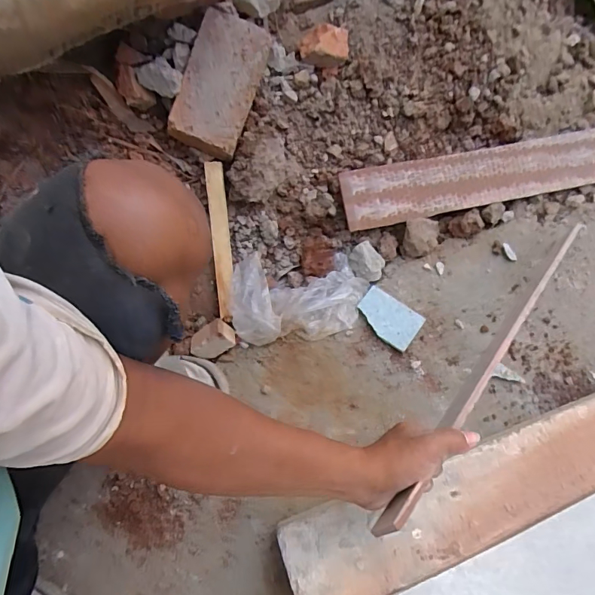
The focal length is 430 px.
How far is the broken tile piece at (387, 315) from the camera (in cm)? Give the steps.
Edge pixels: (360, 301), (415, 337)
Physical size ≈ 10.5 cm
Size in the image = sqrt((415 - 360)^2 + (337 - 301)^2) = 66 px
Depth = focal length * physical size / size in the image = 430 * 10.5 / 66 = 68.4 cm
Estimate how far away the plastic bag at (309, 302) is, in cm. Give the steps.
Edge pixels: (230, 289), (367, 289)
Physical size ≈ 21.6 cm
Size in the image = 367 - 230 = 137 px
Depth = focal length * physical size / size in the image = 430 * 21.6 / 137 = 67.8 cm
